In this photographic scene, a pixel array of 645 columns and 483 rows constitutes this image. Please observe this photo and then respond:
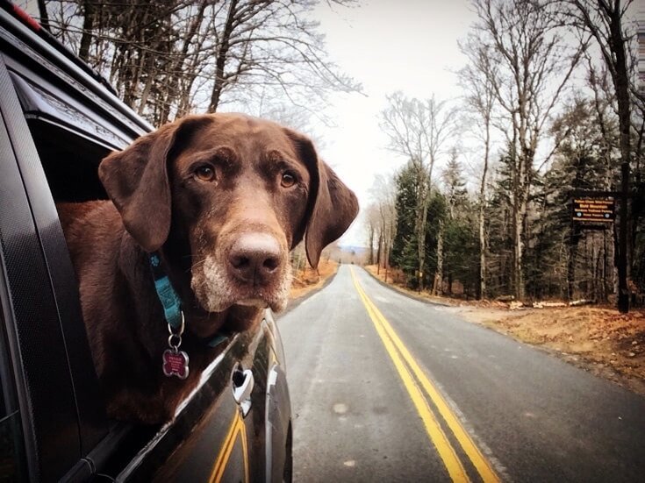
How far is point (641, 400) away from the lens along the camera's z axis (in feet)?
16.7

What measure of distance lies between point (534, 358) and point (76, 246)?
820 cm

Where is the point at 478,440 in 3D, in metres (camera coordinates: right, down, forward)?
(1.55, 1.97, 3.63)

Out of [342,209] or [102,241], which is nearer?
[102,241]

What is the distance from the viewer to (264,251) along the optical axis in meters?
1.39

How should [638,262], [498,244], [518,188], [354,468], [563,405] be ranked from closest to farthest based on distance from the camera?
1. [354,468]
2. [563,405]
3. [518,188]
4. [638,262]
5. [498,244]

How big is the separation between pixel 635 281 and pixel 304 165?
23.5 m

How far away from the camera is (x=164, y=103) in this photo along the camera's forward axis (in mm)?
7715

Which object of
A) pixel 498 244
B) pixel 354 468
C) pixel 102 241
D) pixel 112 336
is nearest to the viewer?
pixel 112 336

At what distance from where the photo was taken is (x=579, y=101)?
747 inches

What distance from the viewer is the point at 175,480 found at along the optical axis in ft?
3.17

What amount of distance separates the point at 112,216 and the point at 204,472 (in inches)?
47.0

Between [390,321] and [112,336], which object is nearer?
[112,336]

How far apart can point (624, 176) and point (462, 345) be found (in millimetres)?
9678

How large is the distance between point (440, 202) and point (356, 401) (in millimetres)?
34641

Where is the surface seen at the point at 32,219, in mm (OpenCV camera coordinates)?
(-682, -52, 864)

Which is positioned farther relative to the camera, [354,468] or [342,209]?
[354,468]

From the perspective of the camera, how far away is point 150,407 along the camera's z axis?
1.14 m

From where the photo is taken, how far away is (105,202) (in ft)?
6.15

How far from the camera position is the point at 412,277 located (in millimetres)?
38594

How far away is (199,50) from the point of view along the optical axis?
6352 mm

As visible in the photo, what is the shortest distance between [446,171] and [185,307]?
34.6 m

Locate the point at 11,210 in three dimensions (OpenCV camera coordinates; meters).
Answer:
(-0.67, -0.07, 0.79)
